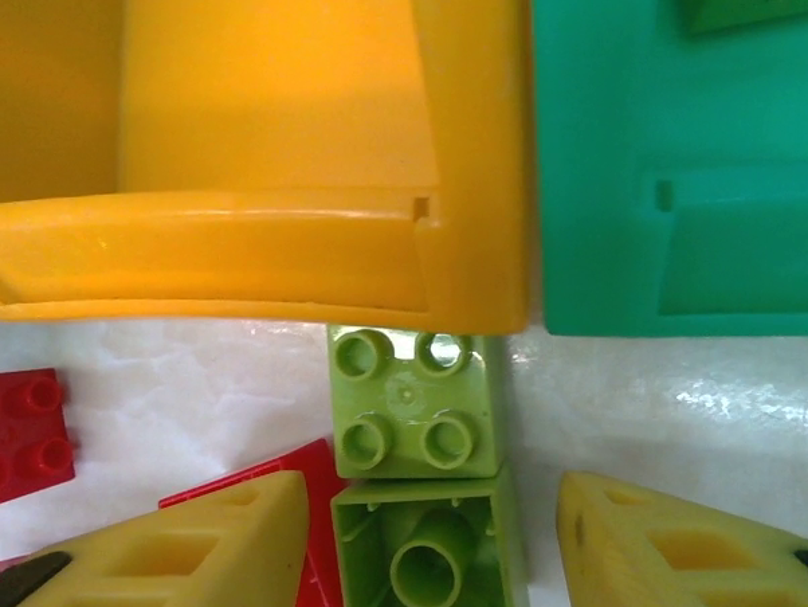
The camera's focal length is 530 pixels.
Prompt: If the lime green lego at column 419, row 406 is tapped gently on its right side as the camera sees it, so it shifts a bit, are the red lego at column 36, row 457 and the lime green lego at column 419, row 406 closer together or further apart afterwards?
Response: Closer together

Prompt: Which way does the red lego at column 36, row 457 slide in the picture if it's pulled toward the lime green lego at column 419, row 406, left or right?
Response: Right

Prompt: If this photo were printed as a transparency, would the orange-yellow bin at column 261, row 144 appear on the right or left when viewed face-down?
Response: Right

